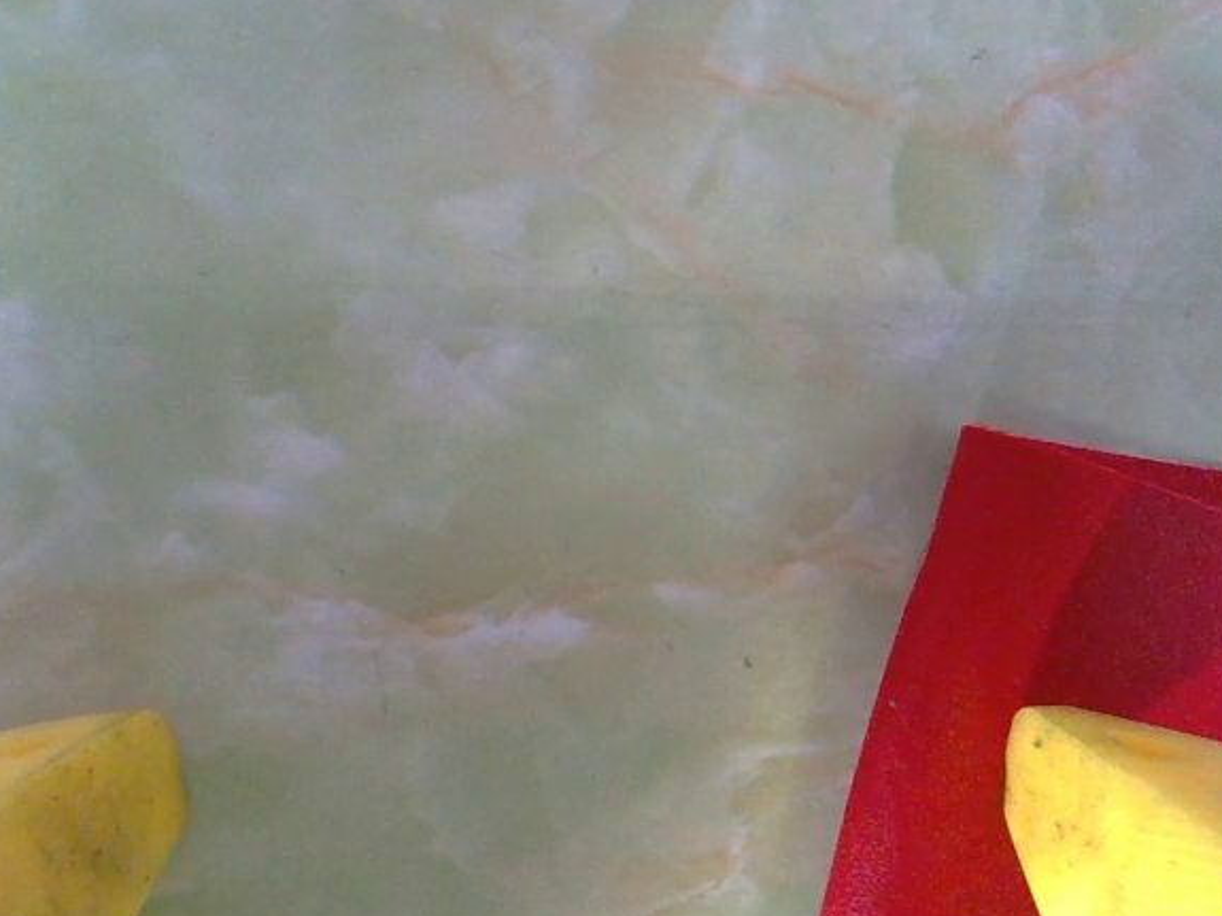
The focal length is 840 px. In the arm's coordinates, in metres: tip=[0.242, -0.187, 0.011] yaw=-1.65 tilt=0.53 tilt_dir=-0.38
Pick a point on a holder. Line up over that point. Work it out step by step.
Holder: at (1050, 649)
Where the gripper would land: (575, 683)
Error right in the picture: about 0.054 m
Error up in the picture: about 0.004 m
Picture right, in the arm's axes = (cos(yaw), sin(yaw)) = (cos(-1.65), sin(-1.65)) = (-0.079, -0.997)
Picture up, in the arm's axes = (-sin(yaw), cos(yaw)) = (0.997, -0.079)
Move = error right * picture right + error up * picture up = 0.054 * (-0.079, -0.997) + 0.004 * (0.997, -0.079) = (0.000, -0.054) m
New position = tip + move = (0.242, -0.187) + (0.000, -0.054) = (0.242, -0.241) m
Distance to move = sqrt(0.000^2 + (-0.054)^2) = 0.054 m
Already lined up (within 0.02 m)? 0.054 >= 0.02, so no
